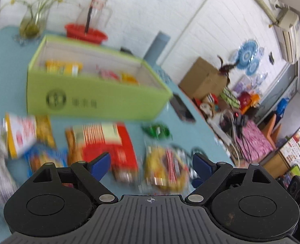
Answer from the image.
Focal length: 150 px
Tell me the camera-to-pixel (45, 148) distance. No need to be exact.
165 millimetres.

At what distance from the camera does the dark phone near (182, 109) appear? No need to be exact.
506 millimetres.

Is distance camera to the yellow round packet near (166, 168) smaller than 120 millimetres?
No.

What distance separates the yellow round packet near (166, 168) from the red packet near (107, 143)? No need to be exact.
105 millimetres.

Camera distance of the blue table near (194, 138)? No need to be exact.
430 millimetres.

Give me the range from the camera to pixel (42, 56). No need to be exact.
244 millimetres.

